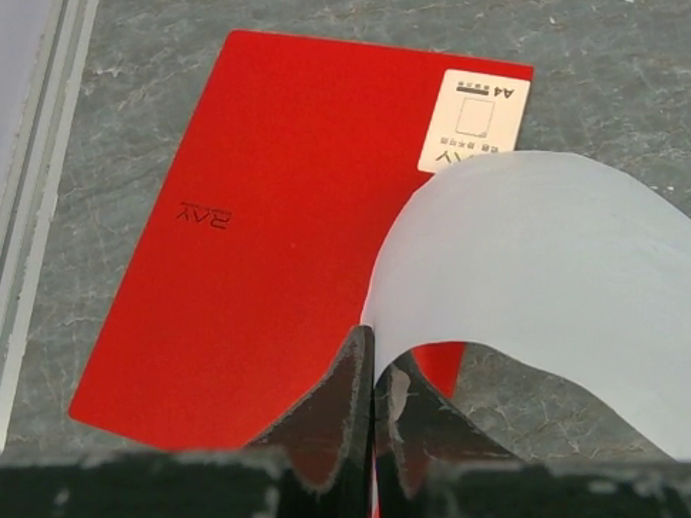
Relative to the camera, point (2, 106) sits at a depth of 20.4 in.
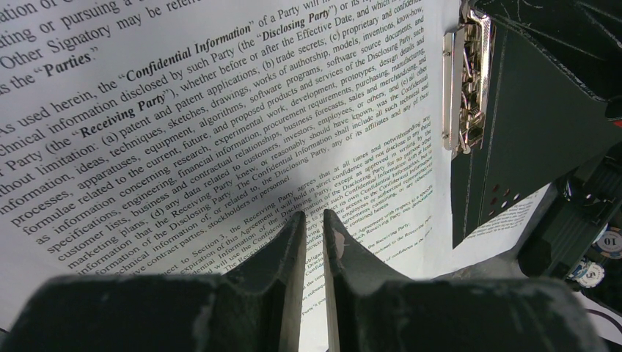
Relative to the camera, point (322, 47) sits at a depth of 4.6 in.
